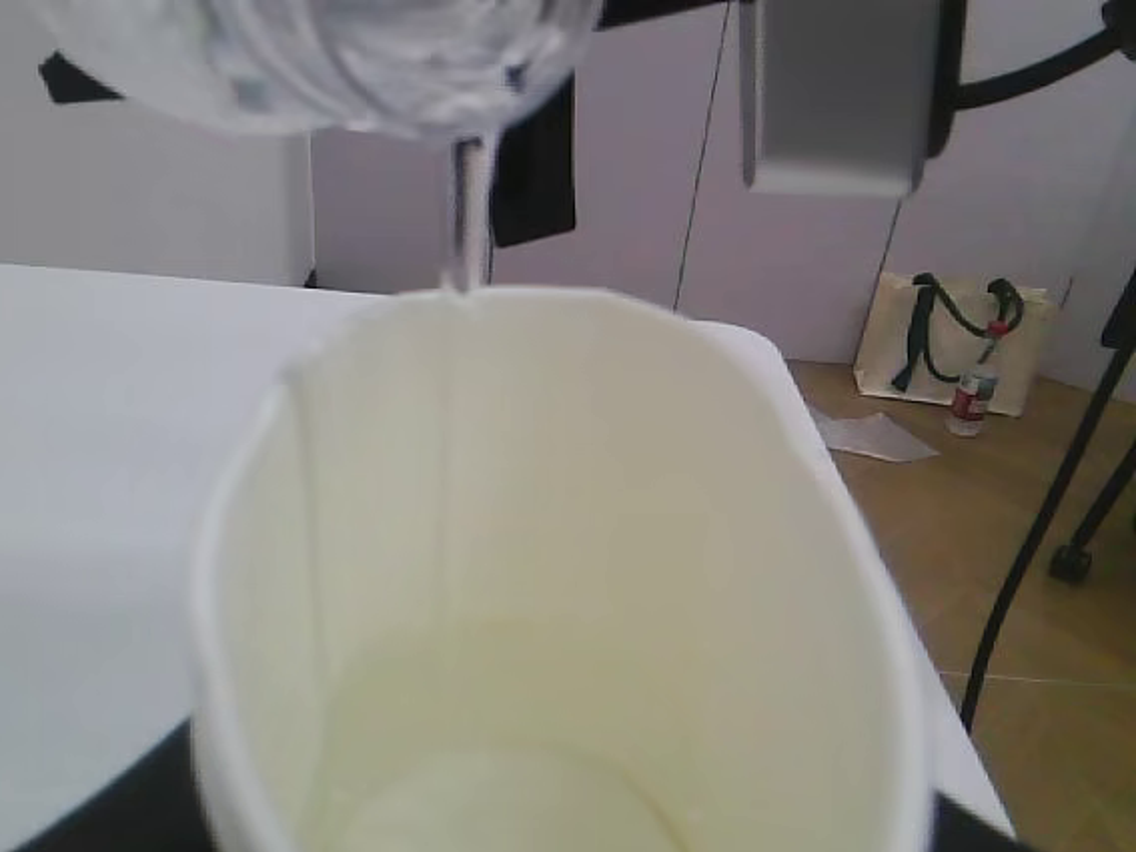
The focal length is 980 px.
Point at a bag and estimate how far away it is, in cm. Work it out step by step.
Position in the image: (924, 331)
Opposite edges: (946, 404), (963, 283)
Apparent size = sqrt((963 - 946)^2 + (404 - 283)^2) = 122 px
Actual size ≈ 24.8 cm
Distance = focal length * actual size / apparent size = 980 * 24.8 / 122 = 199.2 cm
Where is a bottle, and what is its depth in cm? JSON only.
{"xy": [978, 385], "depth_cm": 195.7}
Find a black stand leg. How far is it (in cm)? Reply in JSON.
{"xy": [1030, 550], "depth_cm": 46.7}
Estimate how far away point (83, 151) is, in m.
0.992
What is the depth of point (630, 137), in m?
1.833
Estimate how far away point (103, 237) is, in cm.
106.1
